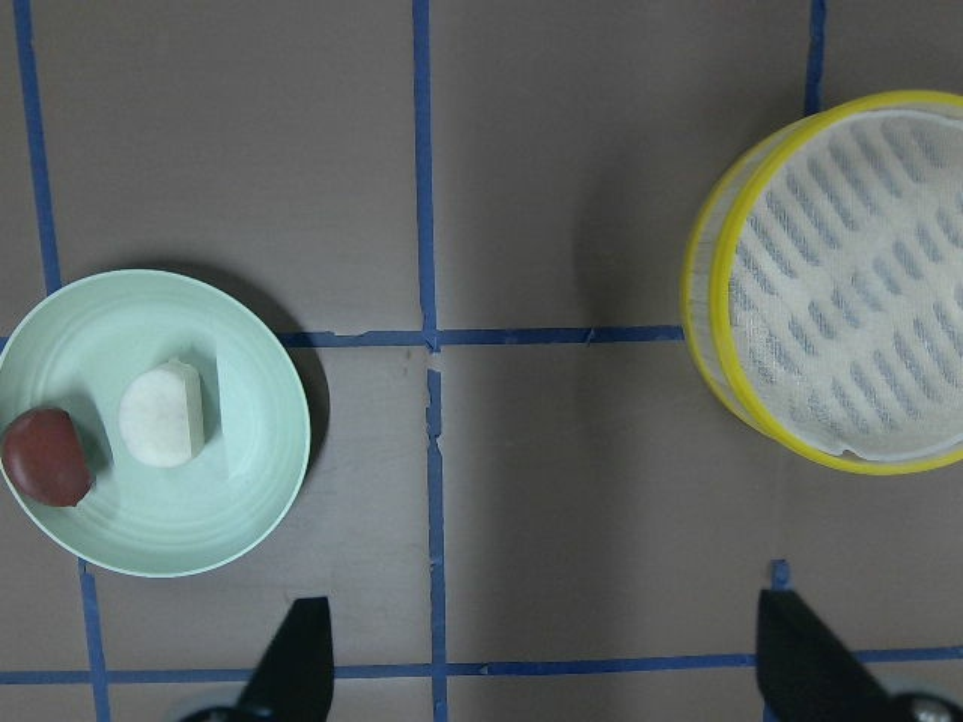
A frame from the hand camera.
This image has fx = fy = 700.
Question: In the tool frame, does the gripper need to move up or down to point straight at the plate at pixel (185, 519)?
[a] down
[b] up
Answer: a

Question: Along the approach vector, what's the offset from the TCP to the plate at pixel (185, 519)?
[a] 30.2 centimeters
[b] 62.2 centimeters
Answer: a

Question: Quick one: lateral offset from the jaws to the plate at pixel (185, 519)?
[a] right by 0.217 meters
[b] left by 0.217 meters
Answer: b

